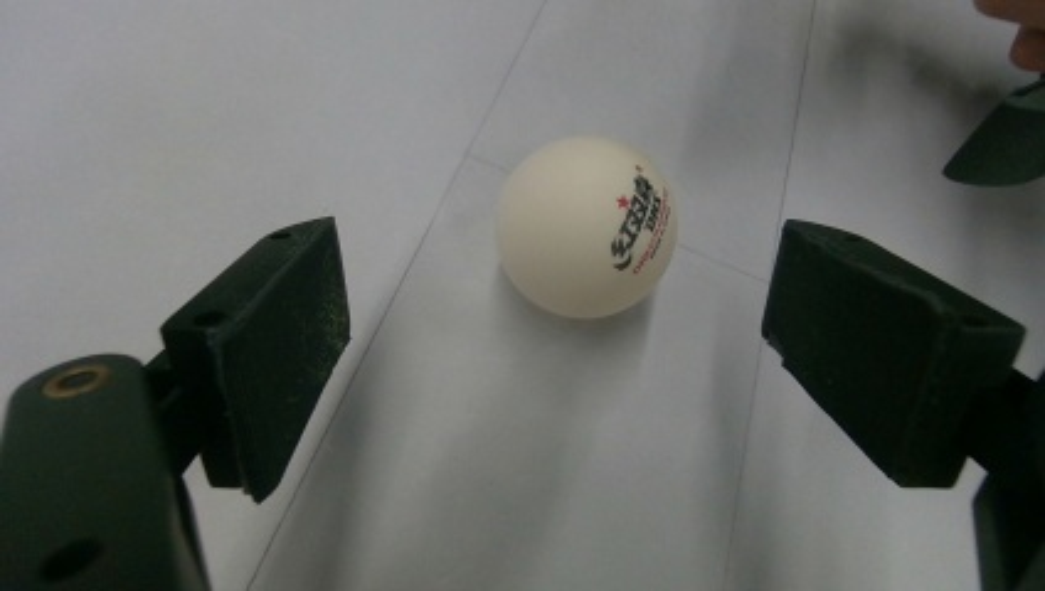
the ping-pong ball located at 585,215 aperture needed - 36 millimeters
depth to the ping-pong ball located at 585,215 - 101 millimeters
